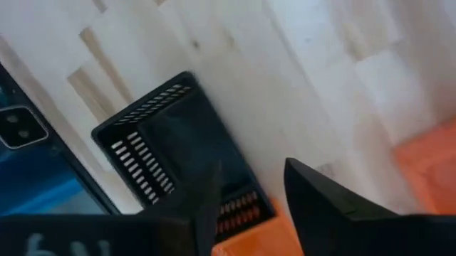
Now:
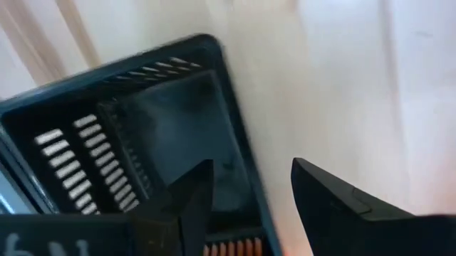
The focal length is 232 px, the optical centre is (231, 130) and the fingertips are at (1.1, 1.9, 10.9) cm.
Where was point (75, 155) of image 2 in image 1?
[131, 154]
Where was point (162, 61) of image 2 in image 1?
[163, 92]
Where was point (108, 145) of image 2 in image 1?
[147, 148]
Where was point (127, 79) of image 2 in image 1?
[147, 106]
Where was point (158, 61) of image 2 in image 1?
[161, 92]
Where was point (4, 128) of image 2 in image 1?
[98, 140]
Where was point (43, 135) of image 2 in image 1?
[114, 144]
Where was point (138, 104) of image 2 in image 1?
[159, 120]
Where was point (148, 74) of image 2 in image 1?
[157, 101]
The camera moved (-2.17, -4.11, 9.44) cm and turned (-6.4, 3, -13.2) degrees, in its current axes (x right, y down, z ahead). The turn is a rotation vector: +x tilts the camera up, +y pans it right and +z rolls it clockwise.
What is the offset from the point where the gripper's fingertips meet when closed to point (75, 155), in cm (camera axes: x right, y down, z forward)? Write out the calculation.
Match in image 1: (131, 154)
Lens distortion: small
With the camera's turn undone = (131, 154) rotated by (6.4, -3, 13.2) degrees = (116, 103)
Shift in y = 103 - 155 = -52 px
Pixels from centre = 103 - 130 = -27 px
Depth = (focal length * move down - pixels from centre * move ahead) / shift = (232 * (-4.11) - (-27) * 9.44) / (-52) = (-953.52 - (-254.88)) / (-52) = -698.64 / (-52) = 13.4 cm
Right of the camera = (x - centre x) * depth / focal length = (75 - 231) * 13.4 / 232 = -9.0 cm
Down from the camera = (y - centre y) * depth / focal length = (155 - 130) * 13.4 / 232 = 1.4 cm
From the fingertips = (right, down, depth) - fingertips = (-9.0, 1.4, 13.4) - (1.1, 1.9, 10.9) = (-10.1, -0.5, 2.5) cm
Would closing now pinch that exact spot? no
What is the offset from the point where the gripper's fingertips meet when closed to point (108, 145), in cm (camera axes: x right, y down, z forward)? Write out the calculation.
Match in image 1: (147, 148)
Lens distortion: small
With the camera's turn undone = (147, 148) rotated by (6.4, -3, 13.2) degrees = (134, 101)
Shift in y = 101 - 145 = -44 px
Pixels from centre = 101 - 130 = -29 px
Depth = (focal length * move down - pixels from centre * move ahead) / shift = (232 * (-4.11) - (-29) * 9.44) / (-44) = (-953.52 - (-273.76)) / (-44) = -679.76 / (-44) = 15.4 cm
Right of the camera = (x - centre x) * depth / focal length = (108 - 231) * 15.4 / 232 = -8.2 cm
Down from the camera = (y - centre y) * depth / focal length = (145 - 130) * 15.4 / 232 = 1.0 cm
From the fingertips = (right, down, depth) - fingertips = (-8.2, 1.0, 15.4) - (1.1, 1.9, 10.9) = (-9.3, -0.9, 4.5) cm
Would closing now pinch that exact spot? no
